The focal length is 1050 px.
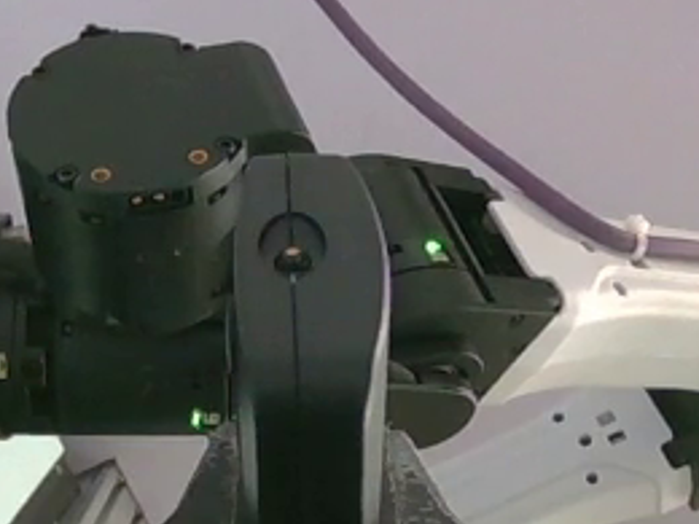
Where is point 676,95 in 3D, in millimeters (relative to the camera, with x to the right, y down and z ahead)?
(251, -128, 813)

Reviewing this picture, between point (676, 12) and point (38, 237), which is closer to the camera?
point (38, 237)

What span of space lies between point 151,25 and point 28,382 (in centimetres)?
54.3

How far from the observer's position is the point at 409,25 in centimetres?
79.5

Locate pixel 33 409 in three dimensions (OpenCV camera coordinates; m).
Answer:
(-0.088, 0.041, 0.291)

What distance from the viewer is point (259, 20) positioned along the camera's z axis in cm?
78.8

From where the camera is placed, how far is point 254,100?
246 millimetres

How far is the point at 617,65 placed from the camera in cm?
80.7

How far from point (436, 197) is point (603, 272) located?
6.7 centimetres

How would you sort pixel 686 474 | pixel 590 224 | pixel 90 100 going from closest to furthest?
pixel 90 100 < pixel 590 224 < pixel 686 474

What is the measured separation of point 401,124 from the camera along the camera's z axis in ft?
2.635

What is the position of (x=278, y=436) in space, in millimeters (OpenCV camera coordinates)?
(-6, 15, 87)

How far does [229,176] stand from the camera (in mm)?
242

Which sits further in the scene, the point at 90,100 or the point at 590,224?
the point at 590,224

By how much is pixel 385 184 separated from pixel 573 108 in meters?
0.519

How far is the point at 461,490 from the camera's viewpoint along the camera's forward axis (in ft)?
1.611

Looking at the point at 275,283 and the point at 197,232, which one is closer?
the point at 275,283

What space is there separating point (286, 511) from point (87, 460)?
2.516 ft

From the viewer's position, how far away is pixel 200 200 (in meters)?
0.239

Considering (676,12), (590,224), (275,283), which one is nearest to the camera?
(275,283)

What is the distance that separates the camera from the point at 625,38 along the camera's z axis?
80.4 centimetres

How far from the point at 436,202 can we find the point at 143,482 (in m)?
0.582
